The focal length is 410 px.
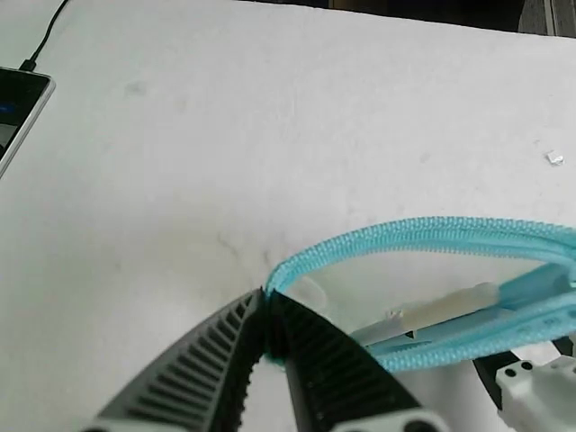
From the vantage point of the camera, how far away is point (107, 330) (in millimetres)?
313

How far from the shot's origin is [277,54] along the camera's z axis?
36.0 centimetres

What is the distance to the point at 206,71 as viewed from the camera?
0.36 meters

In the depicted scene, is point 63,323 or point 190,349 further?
point 63,323

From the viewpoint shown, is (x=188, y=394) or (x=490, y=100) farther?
(x=490, y=100)

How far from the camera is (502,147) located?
341 millimetres

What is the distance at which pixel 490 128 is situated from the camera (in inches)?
13.56

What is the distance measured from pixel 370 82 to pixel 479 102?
0.09 metres

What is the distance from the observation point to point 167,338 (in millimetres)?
310

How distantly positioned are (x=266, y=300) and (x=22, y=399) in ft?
0.93

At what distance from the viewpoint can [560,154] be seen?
340mm

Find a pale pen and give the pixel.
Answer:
(441, 309)

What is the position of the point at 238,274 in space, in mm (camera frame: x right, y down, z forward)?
(-31, 50, 319)

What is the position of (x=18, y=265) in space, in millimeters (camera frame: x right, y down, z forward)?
(-207, 43, 327)

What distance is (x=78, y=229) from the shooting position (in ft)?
1.09

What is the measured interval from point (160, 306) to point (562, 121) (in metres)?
0.36

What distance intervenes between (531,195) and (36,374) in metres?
0.41
